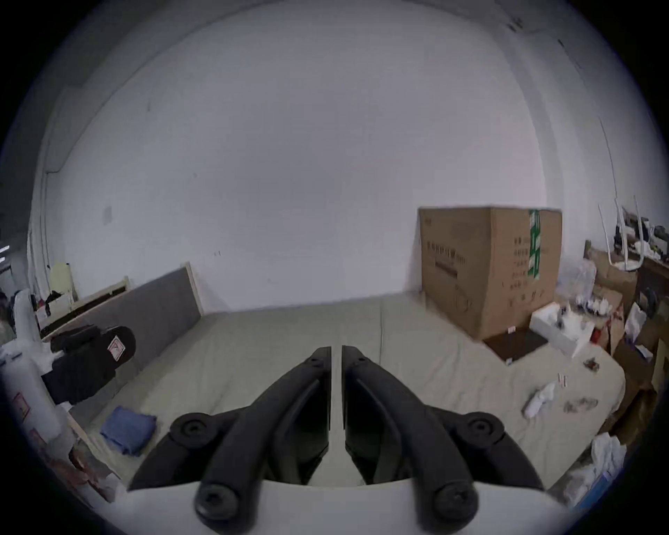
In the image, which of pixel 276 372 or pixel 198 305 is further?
pixel 198 305

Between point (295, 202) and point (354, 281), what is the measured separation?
57.0 cm

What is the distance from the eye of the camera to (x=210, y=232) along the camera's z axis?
108.3cm

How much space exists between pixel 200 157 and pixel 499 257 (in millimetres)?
1632

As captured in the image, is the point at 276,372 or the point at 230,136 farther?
the point at 230,136

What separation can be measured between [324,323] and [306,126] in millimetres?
1084

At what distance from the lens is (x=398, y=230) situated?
1.097 meters

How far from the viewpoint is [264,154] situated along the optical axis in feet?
3.209

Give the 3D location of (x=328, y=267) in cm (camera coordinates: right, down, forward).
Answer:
(-3.7, -0.1, 114.6)

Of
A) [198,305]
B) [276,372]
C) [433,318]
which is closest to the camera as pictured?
[276,372]

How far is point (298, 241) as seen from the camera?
1.109 m

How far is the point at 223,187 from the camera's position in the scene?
1.019 meters

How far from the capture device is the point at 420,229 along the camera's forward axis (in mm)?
1090

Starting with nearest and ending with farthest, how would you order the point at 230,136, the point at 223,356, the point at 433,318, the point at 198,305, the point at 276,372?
1. the point at 276,372
2. the point at 223,356
3. the point at 433,318
4. the point at 230,136
5. the point at 198,305

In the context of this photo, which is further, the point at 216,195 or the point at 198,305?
the point at 198,305

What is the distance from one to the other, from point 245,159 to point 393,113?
3.023 ft

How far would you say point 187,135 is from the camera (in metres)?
0.902

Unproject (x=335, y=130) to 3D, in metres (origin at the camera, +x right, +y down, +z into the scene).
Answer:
(0.005, -0.776, 0.948)

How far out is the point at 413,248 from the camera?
1.124 m

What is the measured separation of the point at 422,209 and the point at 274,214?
2.764 feet

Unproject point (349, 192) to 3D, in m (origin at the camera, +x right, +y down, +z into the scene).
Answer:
(0.084, -0.420, 1.044)

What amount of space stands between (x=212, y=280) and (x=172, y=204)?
2.017ft

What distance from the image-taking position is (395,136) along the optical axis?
3.117 feet
